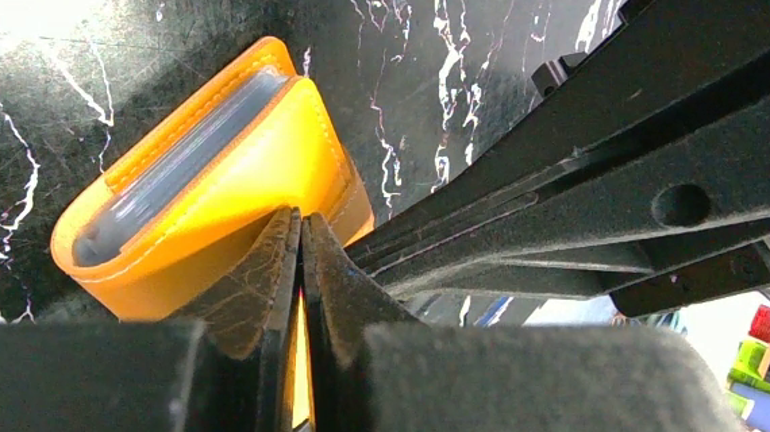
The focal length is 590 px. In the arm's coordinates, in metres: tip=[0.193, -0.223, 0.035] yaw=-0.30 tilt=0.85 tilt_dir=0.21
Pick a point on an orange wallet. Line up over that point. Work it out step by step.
Orange wallet: pixel (188, 230)
Going straight down, the gripper lands at: (229, 180)
Gap right in the picture ≈ -0.033 m
Gap up in the picture ≈ 0.015 m (measured in the arm's xy plane; from this camera angle, the point appears below the landing spot)
Picture right, in the arm's axes = (cos(yaw), sin(yaw)) = (cos(-0.30), sin(-0.30)) = (0.955, -0.296)
Picture up, in the arm's axes = (-sin(yaw), cos(yaw)) = (0.296, 0.955)
Move = gap right · picture right + gap up · picture up = -0.033 · (0.955, -0.296) + 0.015 · (0.296, 0.955) = (-0.027, 0.024) m
Target = tip + move = (0.193, -0.223) + (-0.027, 0.024) = (0.166, -0.199) m
Distance to move = √((-0.027)² + 0.024²) = 0.036 m
Lined up before moving (within 0.02 m)? 0.036 ≥ 0.02, so no
